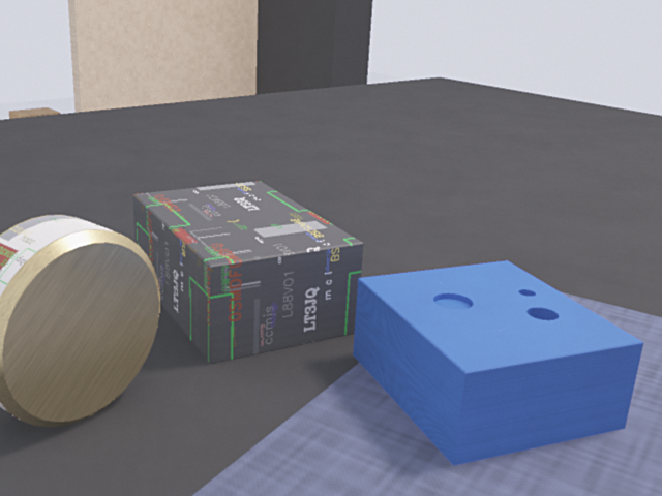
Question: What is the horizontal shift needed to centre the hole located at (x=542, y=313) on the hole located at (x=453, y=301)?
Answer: Approx. 40 mm

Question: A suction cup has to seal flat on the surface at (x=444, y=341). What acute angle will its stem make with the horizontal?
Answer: Approx. 90 degrees

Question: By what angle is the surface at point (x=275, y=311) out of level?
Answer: Approx. 90 degrees

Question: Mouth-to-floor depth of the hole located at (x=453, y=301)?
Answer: Approx. 3 mm

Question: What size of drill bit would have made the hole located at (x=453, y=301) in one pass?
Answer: Approx. 18 mm

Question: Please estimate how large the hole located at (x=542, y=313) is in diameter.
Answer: Approx. 14 mm

